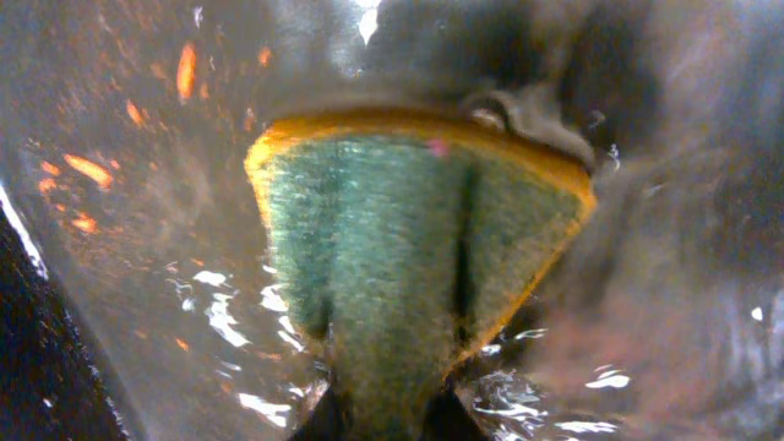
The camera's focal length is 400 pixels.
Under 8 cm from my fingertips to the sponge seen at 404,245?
yes

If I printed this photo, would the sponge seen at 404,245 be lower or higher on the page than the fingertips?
higher

